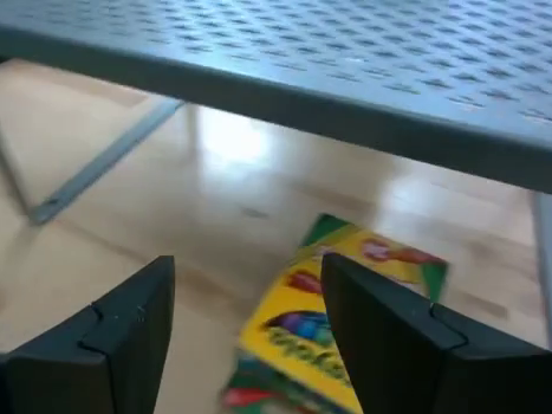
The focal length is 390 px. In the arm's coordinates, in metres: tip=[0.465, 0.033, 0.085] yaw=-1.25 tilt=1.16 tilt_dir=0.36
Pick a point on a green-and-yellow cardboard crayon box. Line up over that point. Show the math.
Green-and-yellow cardboard crayon box: pixel (286, 337)
Where the gripper would land: (261, 403)
Offset right in the image ≈ 0.014 m
Offset up in the image ≈ 0.019 m
Image right, in the arm's axes = (cos(yaw), sin(yaw)) = (cos(-1.25), sin(-1.25)) = (0.315, -0.949)
Image up, in the arm's axes = (-sin(yaw), cos(yaw)) = (0.949, 0.315)
Move = offset right × image right + offset up × image up = 0.014 × (0.315, -0.949) + 0.019 × (0.949, 0.315) = (0.022, -0.007) m
New position = tip + move = (0.465, 0.033) + (0.022, -0.007) = (0.487, 0.026) m
Length of the move = √(0.022² + (-0.007)²) = 0.023 m
Lined up before the move (within 0.02 m)? 0.023 ≥ 0.02, so no
